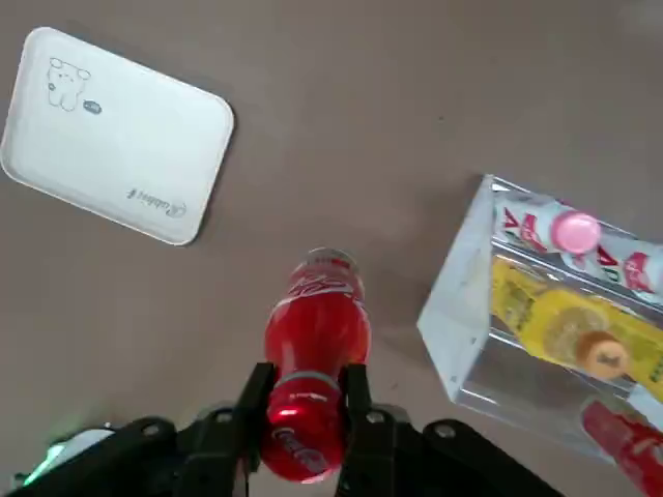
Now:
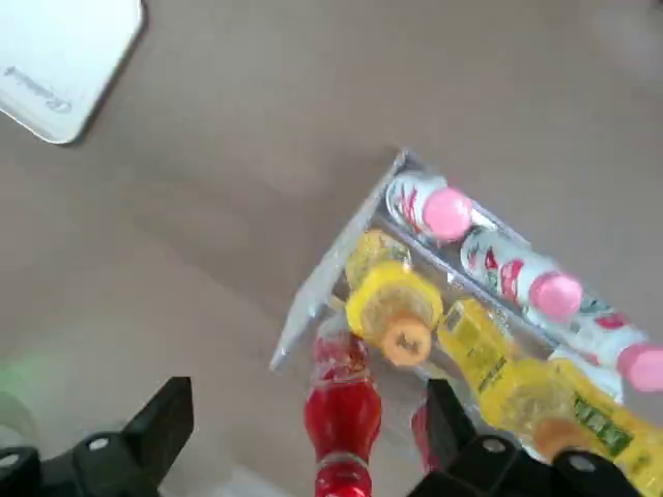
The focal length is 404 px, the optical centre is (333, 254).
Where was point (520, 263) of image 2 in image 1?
[643, 256]
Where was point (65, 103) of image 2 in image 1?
[181, 208]
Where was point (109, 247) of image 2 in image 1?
[240, 323]
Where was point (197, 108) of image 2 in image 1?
[294, 184]
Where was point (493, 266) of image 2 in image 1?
[611, 263]
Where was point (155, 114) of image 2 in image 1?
[259, 198]
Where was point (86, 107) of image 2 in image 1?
[199, 207]
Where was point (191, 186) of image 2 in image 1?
[302, 253]
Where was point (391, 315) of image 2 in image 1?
[583, 338]
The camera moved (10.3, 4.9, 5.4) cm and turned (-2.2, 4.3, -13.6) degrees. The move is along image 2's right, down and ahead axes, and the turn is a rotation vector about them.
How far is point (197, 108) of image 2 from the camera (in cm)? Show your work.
Same point in image 1: (294, 184)
Lens distortion: small
Corrected for the turn = (294, 184) rotated by (2.2, -4.3, 13.6) degrees = (283, 156)
Shift in x = 283 - 197 = 86 px
Pixels from centre = 283 - 333 = -50 px
Depth = (focal length * move right - pixels from centre * move ahead) / shift = (404 * 10.3 - (-50) * 5.4) / 86 = (4161.2 - (-270)) / 86 = 4431.2 / 86 = 51.5 cm
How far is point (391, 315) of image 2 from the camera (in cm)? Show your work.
Same point in image 1: (583, 338)
Lens distortion: small
Corrected for the turn = (583, 338) rotated by (2.2, -4.3, 13.6) degrees = (518, 369)
Shift in x = 518 - 391 = 127 px
Pixels from centre = 518 - 333 = 185 px
Depth = (focal length * move right - pixels from centre * move ahead) / shift = (404 * 10.3 - 185 * 5.4) / 127 = (4161.2 - 999) / 127 = 3162.2 / 127 = 24.9 cm
